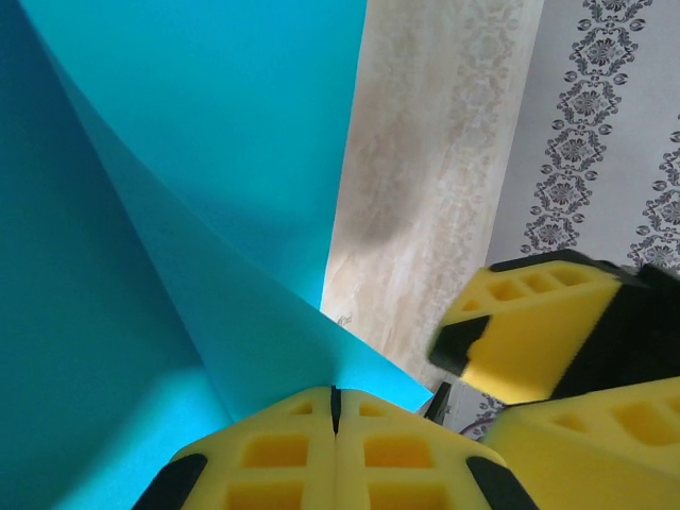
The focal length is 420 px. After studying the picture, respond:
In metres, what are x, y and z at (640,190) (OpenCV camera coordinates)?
(0.389, -0.086, 0.523)

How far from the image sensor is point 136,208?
0.07 meters

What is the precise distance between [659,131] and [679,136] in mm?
21

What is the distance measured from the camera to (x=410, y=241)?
0.756 feet

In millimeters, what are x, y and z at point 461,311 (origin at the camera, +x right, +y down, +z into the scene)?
(38, 16, 125)

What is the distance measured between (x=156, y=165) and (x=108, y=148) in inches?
0.40

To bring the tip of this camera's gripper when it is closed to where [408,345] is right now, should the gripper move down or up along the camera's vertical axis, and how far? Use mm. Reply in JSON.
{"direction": "down", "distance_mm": 26}

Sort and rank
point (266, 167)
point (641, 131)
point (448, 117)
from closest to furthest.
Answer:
point (266, 167) < point (448, 117) < point (641, 131)

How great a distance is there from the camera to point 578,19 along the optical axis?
0.50m

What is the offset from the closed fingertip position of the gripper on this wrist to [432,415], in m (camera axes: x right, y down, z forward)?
(0.109, 0.139, 0.365)

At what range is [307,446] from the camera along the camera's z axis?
7.0 cm

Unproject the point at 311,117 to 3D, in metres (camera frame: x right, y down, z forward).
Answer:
(-0.006, -0.039, 0.115)

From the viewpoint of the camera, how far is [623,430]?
0.09 meters

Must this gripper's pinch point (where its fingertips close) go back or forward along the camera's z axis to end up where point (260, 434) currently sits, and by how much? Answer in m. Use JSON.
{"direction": "back", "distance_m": 0.022}

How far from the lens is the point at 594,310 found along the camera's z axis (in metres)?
0.13

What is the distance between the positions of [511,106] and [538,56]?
0.16 meters

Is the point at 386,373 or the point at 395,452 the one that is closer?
the point at 395,452

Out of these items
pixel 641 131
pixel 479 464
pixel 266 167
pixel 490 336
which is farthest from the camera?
pixel 641 131

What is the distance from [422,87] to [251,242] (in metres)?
0.12

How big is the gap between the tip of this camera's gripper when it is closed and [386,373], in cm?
1.8

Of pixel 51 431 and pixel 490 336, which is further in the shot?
pixel 490 336

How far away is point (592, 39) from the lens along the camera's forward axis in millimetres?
503

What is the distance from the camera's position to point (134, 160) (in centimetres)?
7.0

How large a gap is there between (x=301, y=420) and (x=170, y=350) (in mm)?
32

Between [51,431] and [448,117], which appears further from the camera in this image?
[448,117]

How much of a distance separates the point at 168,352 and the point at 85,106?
0.159 feet

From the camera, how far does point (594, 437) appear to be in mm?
84
